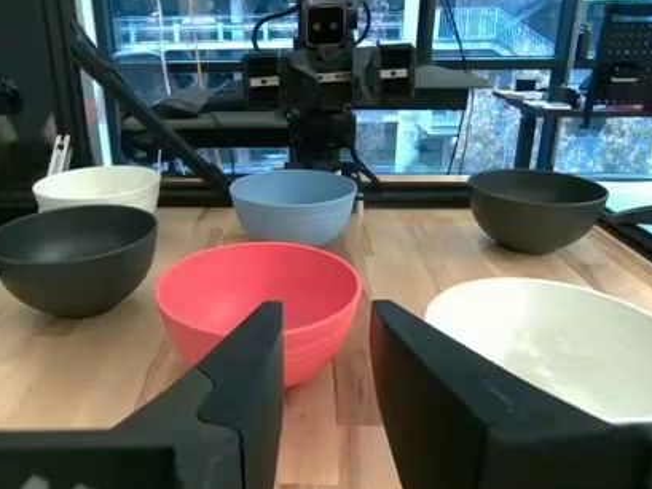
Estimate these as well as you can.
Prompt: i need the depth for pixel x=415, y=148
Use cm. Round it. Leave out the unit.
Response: 326

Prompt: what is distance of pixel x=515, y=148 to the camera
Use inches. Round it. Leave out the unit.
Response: 124

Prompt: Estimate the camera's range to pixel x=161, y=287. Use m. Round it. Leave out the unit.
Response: 0.36

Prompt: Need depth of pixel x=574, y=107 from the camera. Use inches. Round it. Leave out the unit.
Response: 94

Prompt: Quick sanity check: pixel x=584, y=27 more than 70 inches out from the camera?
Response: yep

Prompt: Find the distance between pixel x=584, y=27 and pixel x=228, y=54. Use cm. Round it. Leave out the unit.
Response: 239

